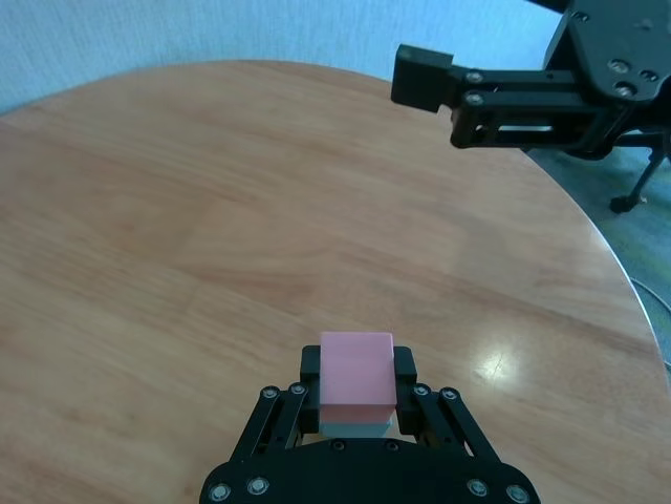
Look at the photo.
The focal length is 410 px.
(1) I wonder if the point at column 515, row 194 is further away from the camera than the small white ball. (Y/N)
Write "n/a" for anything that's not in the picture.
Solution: n/a
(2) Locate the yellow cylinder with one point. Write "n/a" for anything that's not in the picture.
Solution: n/a
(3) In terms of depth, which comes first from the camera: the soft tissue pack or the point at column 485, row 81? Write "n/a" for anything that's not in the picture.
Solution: n/a
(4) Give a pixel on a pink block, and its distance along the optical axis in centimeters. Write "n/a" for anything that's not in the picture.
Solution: column 356, row 368, 15.9cm
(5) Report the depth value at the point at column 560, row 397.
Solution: about 25.3cm
